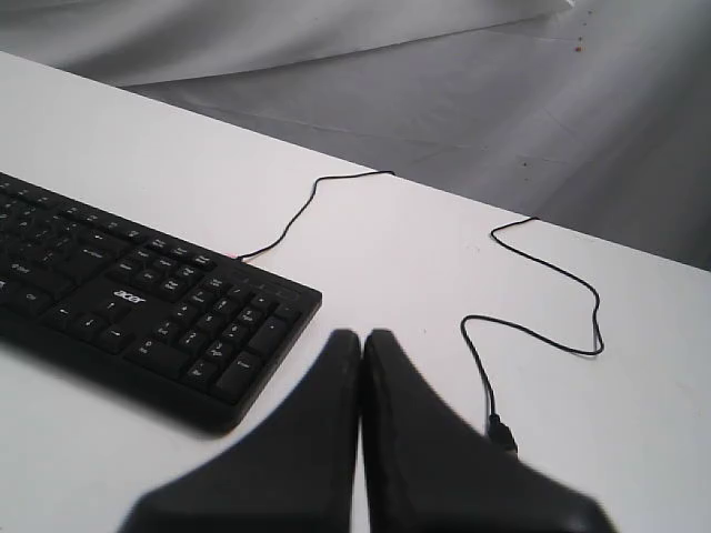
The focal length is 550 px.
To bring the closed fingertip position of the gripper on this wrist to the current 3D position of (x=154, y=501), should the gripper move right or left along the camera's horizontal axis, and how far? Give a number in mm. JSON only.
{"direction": "left", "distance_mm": 21}

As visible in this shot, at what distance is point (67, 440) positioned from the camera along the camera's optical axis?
0.30 meters

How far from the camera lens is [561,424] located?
385 millimetres

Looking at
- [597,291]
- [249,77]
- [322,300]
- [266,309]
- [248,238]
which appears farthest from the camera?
[249,77]

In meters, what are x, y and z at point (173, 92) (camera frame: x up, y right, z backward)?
(0.346, -0.412, -1.257)

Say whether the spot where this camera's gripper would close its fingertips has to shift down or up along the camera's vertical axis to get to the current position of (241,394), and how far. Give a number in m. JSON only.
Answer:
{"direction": "down", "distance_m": 0.056}

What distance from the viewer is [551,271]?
0.57 meters

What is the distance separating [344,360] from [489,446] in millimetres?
33

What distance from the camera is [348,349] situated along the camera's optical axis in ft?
0.34

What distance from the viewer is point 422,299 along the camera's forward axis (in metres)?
0.48

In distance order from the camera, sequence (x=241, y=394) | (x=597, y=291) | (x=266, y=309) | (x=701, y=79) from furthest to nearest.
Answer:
(x=701, y=79)
(x=597, y=291)
(x=266, y=309)
(x=241, y=394)

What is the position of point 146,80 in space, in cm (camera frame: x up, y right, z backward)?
(37.1, -47.2, -125.1)

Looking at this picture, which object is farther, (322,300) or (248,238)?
(248,238)

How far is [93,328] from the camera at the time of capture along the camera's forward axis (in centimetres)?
34.3

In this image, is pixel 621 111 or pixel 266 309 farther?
pixel 621 111

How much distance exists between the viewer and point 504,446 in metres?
0.34

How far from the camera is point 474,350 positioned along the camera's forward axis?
435 millimetres

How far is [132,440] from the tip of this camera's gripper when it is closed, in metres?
0.24

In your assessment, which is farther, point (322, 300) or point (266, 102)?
point (266, 102)

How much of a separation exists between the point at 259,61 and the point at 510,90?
533mm

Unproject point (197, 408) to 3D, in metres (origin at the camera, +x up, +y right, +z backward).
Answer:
(-0.095, -0.091, -0.319)

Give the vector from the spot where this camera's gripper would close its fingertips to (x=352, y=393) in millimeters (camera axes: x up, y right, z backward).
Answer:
(10, -2, 32)

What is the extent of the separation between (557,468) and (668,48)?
0.97 m

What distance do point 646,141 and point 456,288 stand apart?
817 mm

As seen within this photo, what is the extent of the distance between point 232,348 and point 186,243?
0.409ft

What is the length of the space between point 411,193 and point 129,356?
0.42 meters

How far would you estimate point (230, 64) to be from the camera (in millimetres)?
1203
